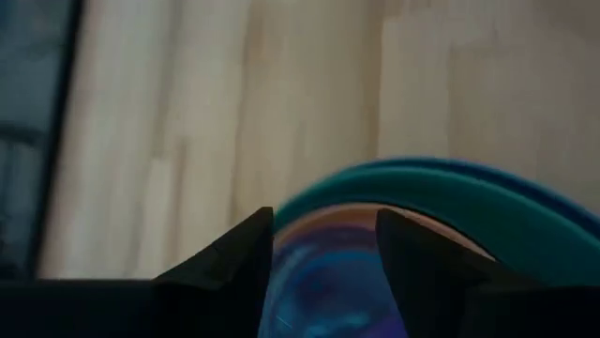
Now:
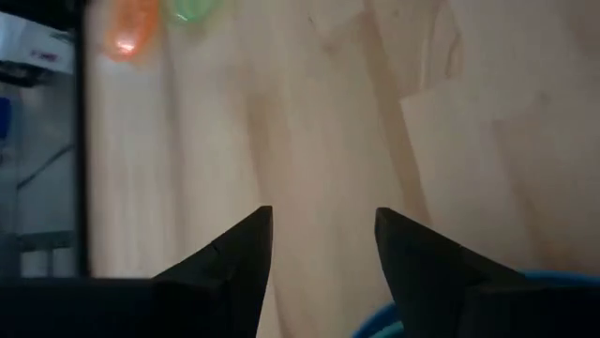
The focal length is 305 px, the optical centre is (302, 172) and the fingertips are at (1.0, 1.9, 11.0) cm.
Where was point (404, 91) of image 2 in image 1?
[389, 11]
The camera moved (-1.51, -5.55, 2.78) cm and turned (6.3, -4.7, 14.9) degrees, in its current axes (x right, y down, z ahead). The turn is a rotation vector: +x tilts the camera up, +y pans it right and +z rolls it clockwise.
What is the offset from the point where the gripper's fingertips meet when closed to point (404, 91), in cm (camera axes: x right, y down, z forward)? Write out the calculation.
Match in image 1: (389, 11)
Lens distortion: small
Without the rotation = (389, 11) rotated by (-6.3, 4.7, -14.9) degrees = (372, 29)
Disparity in y = 29 − 91 = -62 px
Pixels from centre = 29 − 172 = -143 px
Depth = (focal length × move down − pixels from centre × move ahead) ÷ disparity = (305 × (-5.55) − (-143) × 2.78) ÷ (-62) = (-1692.75 − (-397.54)) ÷ (-62) = -1295.21 ÷ (-62) = 20.9 cm
Right of the camera = (x − centre x) × depth ÷ focal length = (404 − 302) × 20.9 ÷ 305 = 7.0 cm
Down from the camera = (y − centre y) × depth ÷ focal length = (91 − 172) × 20.9 ÷ 305 = -5.6 cm
Offset = (right, down, depth) − fingertips = (7.0, -5.6, 20.9) − (1.0, 1.9, 11.0) = (6.0, -7.5, 9.9) cm
Is that point where the fingertips would close? no
